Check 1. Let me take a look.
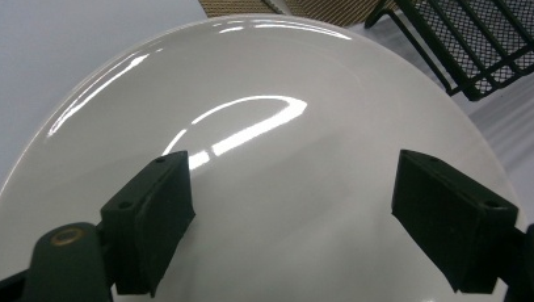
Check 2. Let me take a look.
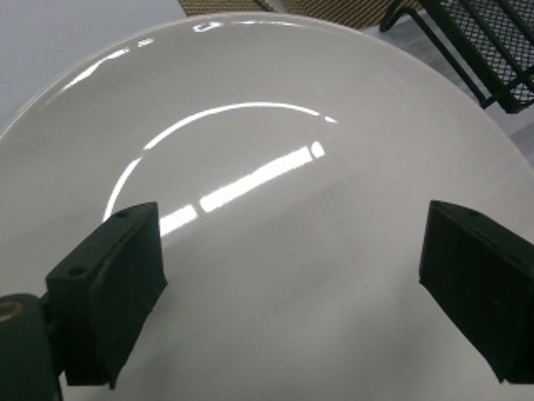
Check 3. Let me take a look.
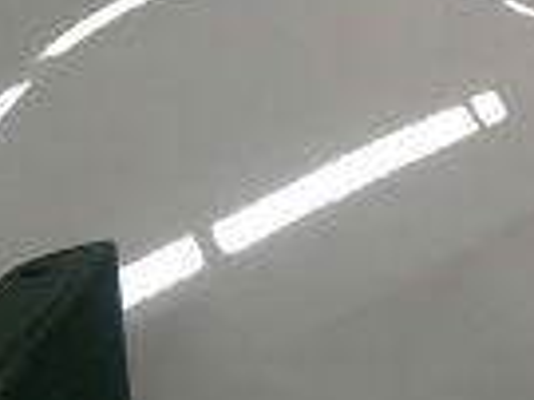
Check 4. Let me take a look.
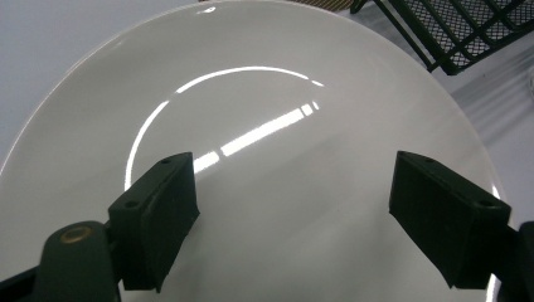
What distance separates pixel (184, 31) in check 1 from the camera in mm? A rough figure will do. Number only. 124
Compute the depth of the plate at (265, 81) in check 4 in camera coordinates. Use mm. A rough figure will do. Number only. 145
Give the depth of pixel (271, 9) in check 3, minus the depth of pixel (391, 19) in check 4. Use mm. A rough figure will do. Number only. -24
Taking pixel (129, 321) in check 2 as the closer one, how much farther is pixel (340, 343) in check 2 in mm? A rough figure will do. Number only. 54
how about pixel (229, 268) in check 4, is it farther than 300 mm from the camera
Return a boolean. False
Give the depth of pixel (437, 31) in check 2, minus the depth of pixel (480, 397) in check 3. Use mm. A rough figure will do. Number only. 50
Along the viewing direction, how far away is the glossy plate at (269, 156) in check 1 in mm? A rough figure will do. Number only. 134
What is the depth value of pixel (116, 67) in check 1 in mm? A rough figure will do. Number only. 114
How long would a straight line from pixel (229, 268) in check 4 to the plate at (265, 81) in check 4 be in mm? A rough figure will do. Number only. 93
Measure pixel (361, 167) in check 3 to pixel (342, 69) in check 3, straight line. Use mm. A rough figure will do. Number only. 17
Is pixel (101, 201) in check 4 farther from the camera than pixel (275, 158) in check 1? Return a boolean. False
